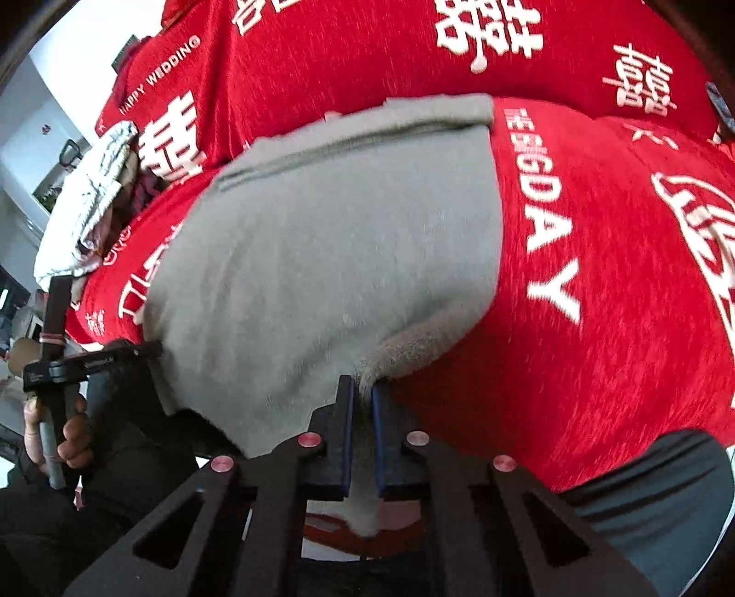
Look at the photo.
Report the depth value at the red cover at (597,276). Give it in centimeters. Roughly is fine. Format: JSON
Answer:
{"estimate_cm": 12}
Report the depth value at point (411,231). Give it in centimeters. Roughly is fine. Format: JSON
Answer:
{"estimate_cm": 18}
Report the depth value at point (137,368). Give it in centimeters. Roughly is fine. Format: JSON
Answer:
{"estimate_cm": 23}
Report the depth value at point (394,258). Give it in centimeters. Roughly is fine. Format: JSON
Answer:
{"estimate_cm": 17}
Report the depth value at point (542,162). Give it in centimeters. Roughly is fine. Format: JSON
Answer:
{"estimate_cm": 18}
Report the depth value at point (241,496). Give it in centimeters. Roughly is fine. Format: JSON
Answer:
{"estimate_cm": 6}
